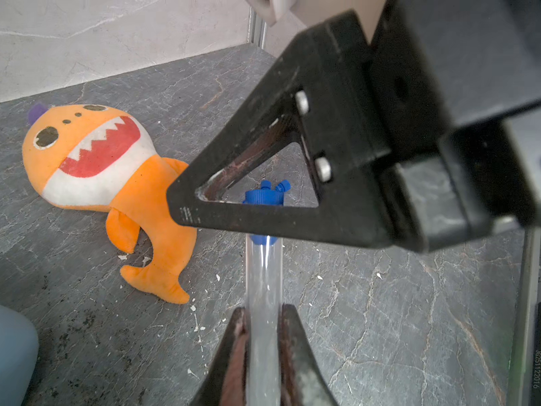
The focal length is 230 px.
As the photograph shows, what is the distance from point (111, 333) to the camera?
20.9 centimetres

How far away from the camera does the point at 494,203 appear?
0.156ft

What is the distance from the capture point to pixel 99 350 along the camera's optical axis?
201mm

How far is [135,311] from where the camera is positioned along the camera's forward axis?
0.729ft

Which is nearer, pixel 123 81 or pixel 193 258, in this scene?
pixel 193 258

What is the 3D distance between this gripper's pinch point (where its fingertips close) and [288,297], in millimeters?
171

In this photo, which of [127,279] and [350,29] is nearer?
[350,29]

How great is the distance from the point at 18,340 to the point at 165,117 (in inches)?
12.60

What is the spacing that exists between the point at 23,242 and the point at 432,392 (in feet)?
1.448

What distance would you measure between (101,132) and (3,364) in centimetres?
17.9

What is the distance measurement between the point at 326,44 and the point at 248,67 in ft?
1.790

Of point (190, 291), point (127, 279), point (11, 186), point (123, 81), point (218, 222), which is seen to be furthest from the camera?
point (123, 81)

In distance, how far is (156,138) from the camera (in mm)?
351

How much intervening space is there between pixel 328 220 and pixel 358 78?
3.9 cm

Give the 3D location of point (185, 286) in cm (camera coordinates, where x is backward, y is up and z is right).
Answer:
(-24.3, -8.3, -9.1)

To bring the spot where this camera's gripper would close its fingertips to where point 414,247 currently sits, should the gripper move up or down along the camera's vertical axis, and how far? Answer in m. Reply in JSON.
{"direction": "up", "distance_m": 0.037}

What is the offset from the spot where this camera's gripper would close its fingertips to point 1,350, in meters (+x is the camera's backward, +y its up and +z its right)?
(-0.045, -0.041, -0.167)

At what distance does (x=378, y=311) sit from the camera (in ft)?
0.886

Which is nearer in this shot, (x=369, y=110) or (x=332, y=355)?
(x=369, y=110)

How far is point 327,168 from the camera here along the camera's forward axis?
0.067m

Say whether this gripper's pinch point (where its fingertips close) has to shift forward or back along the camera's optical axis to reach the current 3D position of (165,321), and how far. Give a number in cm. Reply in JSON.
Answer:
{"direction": "forward", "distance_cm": 12.6}

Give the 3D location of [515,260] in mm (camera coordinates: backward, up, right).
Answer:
(-352, -80, 366)

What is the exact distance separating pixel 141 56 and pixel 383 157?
0.573 metres

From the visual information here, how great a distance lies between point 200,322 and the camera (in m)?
0.228

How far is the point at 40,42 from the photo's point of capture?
34.2 cm

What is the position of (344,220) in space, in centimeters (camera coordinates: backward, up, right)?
(-6.5, -0.4, 2.1)

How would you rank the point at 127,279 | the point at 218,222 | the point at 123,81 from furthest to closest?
the point at 123,81, the point at 127,279, the point at 218,222
